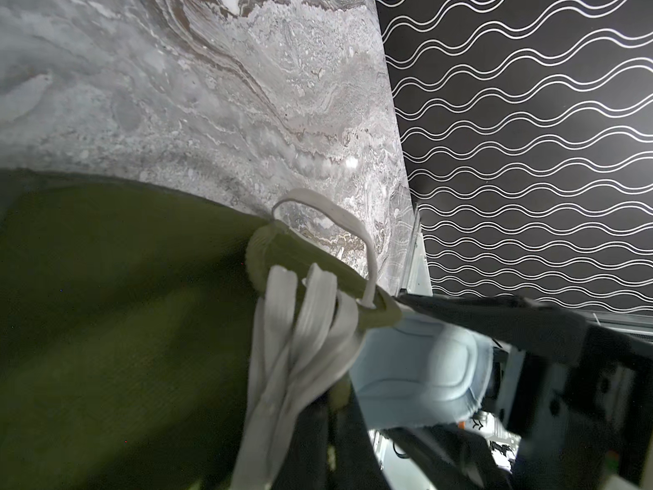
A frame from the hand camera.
Input: I want to know how far point [549, 120] is from the camera. Measure in centimetres. Write numbers in words.
Output: forty-three centimetres
Input: Of point [10, 77] and point [646, 178], which is a longer way from the camera?
Output: point [646, 178]
Input: 19 centimetres: is point [336, 153] farther than that from the camera? Write 1 for yes and 0 for no.
Output: 1
Input: What's the distance to point [502, 242] from the camera position (centimetres)? Write numbers in words.
Output: sixty centimetres
Input: Check: point [617, 118] nearer than 70 centimetres to camera? Write 1 for yes and 0 for no.
Output: 1
Input: How far is point [399, 172] from me, looking through this camera (centimetres)? Write numbers in words.
Output: forty-six centimetres
